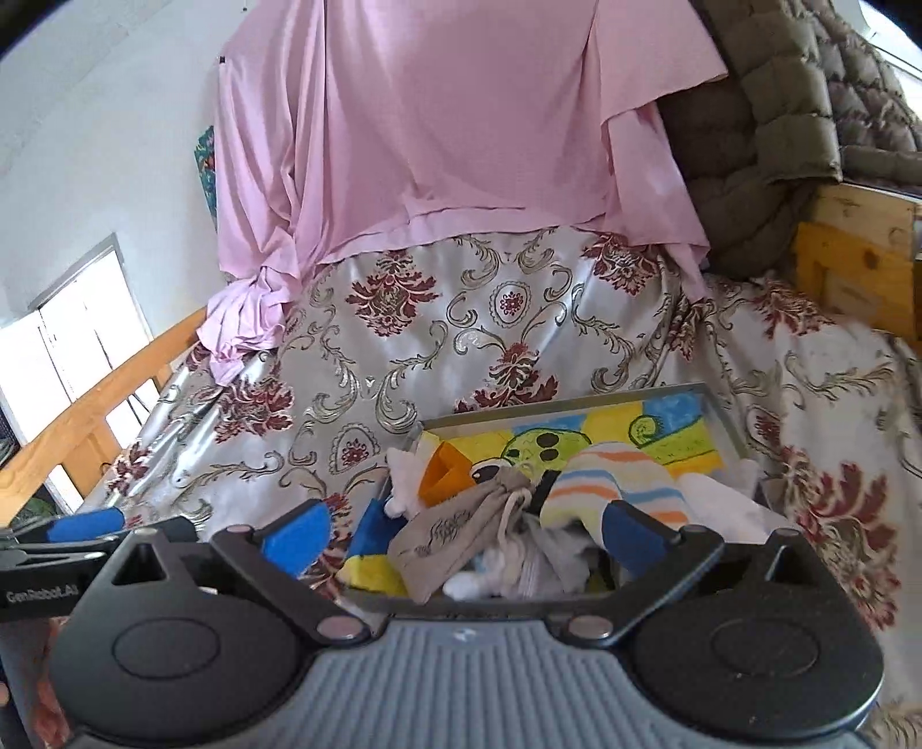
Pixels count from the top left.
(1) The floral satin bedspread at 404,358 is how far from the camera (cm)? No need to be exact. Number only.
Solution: 59
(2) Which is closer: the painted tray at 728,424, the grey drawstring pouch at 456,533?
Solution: grey drawstring pouch
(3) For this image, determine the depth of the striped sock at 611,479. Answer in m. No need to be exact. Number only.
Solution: 0.29
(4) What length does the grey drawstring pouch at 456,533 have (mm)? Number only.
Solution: 129
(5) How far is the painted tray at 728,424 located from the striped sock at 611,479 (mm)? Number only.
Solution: 186
